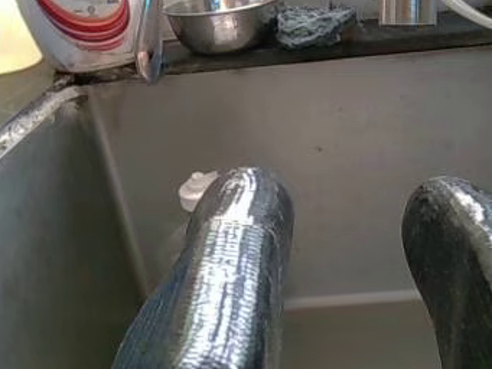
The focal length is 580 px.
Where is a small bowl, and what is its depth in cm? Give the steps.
Pixel: (228, 22)
Opposite edges: (173, 29), (276, 16)
Apparent size = √((276 − 173)² + (29 − 16)²) = 104 px
True size ≈ 7.5 cm
Depth = focal length × true size / apparent size = 580 × 7.5 / 104 = 41.8 cm
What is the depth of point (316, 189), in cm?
46.3
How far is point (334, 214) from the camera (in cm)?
47.3
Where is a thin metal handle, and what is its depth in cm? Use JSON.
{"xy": [149, 48], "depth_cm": 41.5}
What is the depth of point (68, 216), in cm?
38.2
